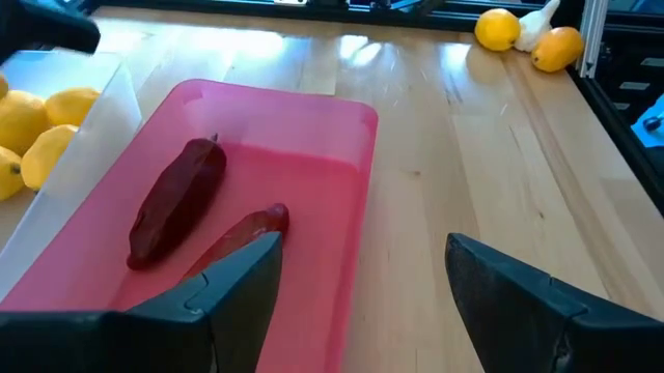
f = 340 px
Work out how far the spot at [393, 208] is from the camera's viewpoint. 309 mm.
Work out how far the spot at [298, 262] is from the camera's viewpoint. 271 mm.
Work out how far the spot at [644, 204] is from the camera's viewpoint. 325 mm.
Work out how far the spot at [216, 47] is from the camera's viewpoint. 463 mm.
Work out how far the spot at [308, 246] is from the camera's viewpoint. 281 mm.
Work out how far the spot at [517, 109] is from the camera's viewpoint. 408 mm.
